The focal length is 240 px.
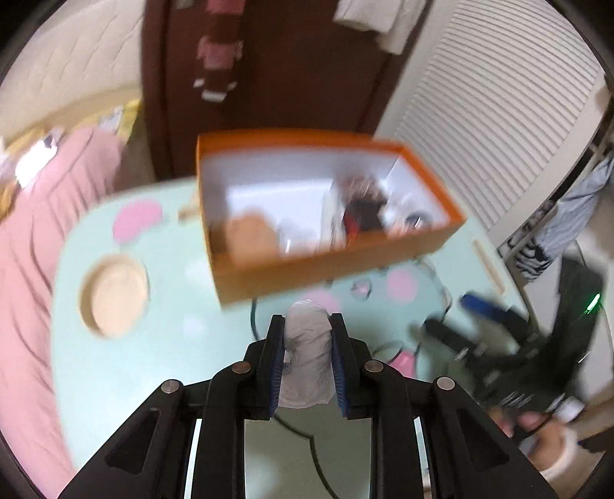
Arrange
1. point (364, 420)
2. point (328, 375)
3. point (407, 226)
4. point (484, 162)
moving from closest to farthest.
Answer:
point (328, 375) → point (364, 420) → point (407, 226) → point (484, 162)

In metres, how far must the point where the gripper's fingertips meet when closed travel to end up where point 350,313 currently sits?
0.08

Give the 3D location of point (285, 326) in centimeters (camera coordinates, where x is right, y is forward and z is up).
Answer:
(-1.1, 11.3, -3.2)

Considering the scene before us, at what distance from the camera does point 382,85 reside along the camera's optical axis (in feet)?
2.02

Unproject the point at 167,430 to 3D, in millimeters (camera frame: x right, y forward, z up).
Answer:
(-38, 44, -46)

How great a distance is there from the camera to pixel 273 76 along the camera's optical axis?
0.54 m

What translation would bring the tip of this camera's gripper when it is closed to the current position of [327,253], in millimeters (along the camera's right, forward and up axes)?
(14, 21, 39)

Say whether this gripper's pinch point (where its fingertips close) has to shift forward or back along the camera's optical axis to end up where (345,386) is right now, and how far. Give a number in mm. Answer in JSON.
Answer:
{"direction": "back", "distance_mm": 61}

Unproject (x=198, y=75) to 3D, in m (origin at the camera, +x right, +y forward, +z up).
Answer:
(-0.297, 0.447, 0.507)

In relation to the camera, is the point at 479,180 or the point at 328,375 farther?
the point at 479,180

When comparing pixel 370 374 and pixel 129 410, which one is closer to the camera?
pixel 370 374

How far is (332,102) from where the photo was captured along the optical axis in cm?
66.1

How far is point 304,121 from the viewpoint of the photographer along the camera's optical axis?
70.4 cm

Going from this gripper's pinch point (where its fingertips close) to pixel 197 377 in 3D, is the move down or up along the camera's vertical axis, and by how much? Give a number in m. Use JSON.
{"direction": "down", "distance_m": 0.048}

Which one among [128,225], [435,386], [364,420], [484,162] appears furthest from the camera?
[484,162]

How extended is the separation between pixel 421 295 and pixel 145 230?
292 millimetres

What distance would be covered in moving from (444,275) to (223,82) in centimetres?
62.6

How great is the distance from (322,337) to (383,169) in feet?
0.82

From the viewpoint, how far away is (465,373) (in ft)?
0.60

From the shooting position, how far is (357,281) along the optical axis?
21.9 centimetres

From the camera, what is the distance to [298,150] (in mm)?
220

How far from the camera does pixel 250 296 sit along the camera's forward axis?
0.17m

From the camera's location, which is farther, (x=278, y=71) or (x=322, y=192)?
(x=278, y=71)

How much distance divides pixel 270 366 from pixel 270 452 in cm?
10.4

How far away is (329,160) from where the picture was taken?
0.796 ft

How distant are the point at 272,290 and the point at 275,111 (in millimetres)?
690

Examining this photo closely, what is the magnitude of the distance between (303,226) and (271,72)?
23.38 inches
